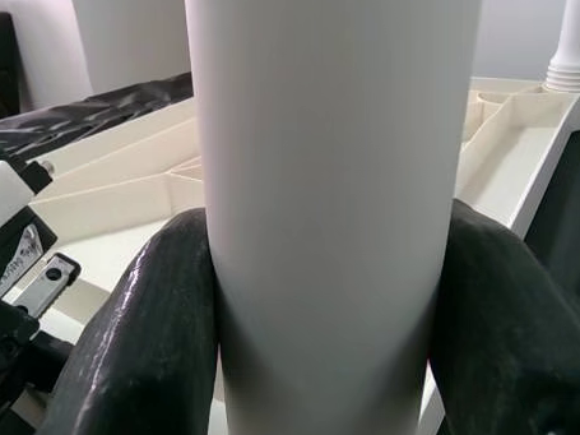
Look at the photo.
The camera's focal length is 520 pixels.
is the surface at (91, 120) behind the surface at (487, 319) depth-wise
Answer: yep
What distance separates the surface at (355, 265) from the camera?
Answer: 6.5 centimeters
What's the camera's distance to the surface at (383, 204)?
Answer: 6.2 centimeters
In this image, is the surface at (140, 292) over 5.2 centimeters away from the camera?
Answer: yep
How far back from the lens is the surface at (449, 214)?
Answer: 7.2 centimeters
Between the surface at (412, 241) and the surface at (355, 265), how far is it?
Answer: 0.8 centimeters
What's the distance to the surface at (412, 241) from the camera position?
Answer: 6.6 centimeters
